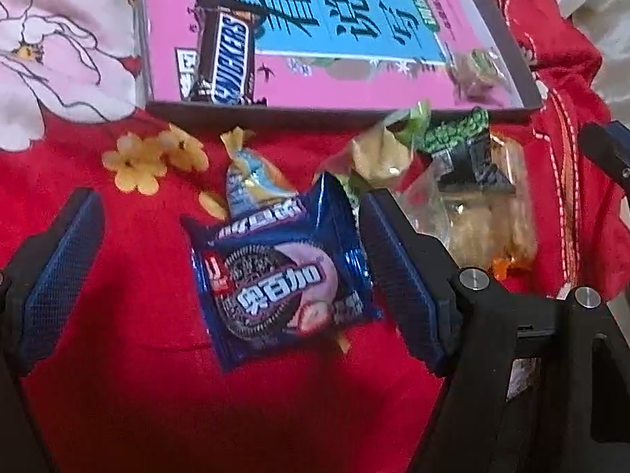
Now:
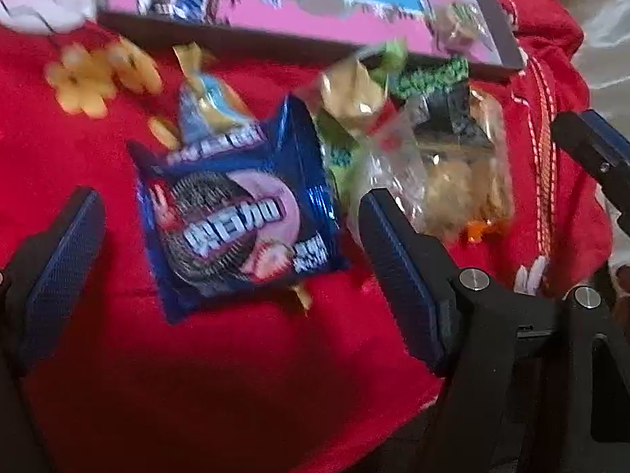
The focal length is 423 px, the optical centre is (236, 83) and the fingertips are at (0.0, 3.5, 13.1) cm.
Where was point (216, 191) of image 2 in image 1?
[264, 260]
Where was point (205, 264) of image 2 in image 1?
[256, 322]
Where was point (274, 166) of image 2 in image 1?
[314, 236]
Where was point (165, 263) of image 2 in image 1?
[219, 322]
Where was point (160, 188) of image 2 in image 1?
[214, 260]
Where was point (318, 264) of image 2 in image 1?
[355, 316]
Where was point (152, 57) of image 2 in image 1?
[199, 140]
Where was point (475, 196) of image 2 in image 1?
[498, 239]
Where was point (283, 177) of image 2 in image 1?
[323, 245]
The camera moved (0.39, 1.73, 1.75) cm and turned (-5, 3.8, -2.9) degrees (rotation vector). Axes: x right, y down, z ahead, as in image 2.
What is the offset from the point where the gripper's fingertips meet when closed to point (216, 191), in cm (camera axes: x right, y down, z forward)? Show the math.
In image 1: (264, 260)
Lens distortion: too large to triangulate
Estimated depth ≈ 12.9 cm
Right of the camera = (x - centre x) × depth / focal length = (216 - 236) × 12.9 / 423 = -0.6 cm
Down from the camera = (y - centre y) × depth / focal length = (191 - 83) × 12.9 / 423 = 3.3 cm
From the fingertips = (right, down, depth) - fingertips = (-0.6, 3.3, 12.9) - (0.0, 3.5, 13.1) = (-0.6, -0.2, -0.2) cm
Between the fingers? yes
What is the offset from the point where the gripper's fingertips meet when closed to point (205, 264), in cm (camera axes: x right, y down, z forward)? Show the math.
In image 1: (256, 322)
Lens distortion: too large to triangulate
Estimated depth ≈ 13.0 cm
Right of the camera ≈ -1.0 cm
Down from the camera ≈ 6.0 cm
From the fingertips = (right, down, depth) - fingertips = (-1.0, 6.0, 13.0) - (0.0, 3.5, 13.1) = (-1.0, 2.5, -0.1) cm
Between the fingers? no
